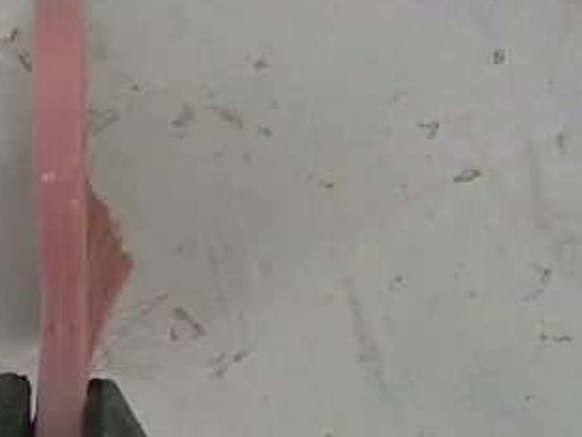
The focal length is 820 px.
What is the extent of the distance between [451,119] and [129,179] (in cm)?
12.5

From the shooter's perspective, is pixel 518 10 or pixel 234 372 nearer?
pixel 234 372

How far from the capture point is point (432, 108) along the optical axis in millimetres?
326

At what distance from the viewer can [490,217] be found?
1.117ft

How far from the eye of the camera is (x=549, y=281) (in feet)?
1.16

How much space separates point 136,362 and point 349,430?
91mm

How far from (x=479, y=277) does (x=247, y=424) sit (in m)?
0.11

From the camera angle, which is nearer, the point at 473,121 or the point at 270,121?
the point at 270,121

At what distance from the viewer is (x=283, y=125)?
301 millimetres

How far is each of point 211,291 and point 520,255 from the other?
127 millimetres

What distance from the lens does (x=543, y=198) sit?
0.35 m

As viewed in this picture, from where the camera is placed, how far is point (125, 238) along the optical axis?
0.915 ft

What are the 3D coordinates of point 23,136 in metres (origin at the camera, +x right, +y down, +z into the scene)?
(-0.088, -0.028, 0.261)

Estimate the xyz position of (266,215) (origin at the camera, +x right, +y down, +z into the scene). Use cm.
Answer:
(-1.0, -0.1, 30.1)

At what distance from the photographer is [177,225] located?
11.29 inches

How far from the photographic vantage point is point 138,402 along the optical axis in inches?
11.21

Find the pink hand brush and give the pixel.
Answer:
(57, 178)

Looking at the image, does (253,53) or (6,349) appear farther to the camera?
(253,53)
